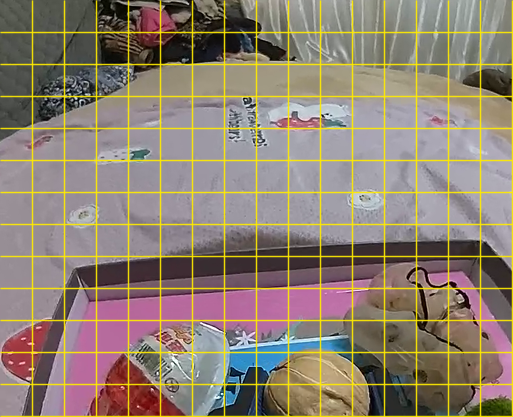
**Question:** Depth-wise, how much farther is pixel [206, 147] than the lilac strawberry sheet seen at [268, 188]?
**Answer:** 4.1 in

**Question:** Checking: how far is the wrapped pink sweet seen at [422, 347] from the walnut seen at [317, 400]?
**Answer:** 3.1 in

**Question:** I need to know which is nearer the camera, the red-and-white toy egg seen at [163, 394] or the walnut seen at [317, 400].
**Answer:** The walnut

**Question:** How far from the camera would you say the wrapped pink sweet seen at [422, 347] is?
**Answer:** 5.6 in

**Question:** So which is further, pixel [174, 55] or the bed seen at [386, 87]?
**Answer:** Pixel [174, 55]

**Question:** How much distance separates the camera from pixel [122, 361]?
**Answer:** 5.8 in

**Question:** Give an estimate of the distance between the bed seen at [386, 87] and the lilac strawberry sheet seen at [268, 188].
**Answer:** 29.5 in

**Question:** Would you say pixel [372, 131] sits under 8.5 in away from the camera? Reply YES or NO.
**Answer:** NO

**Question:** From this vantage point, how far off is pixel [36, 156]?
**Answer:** 19.7 in

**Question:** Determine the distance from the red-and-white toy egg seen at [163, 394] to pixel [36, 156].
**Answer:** 20.1 in

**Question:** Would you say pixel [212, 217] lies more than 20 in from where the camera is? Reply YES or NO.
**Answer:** NO

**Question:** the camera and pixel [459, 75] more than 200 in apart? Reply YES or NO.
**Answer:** NO

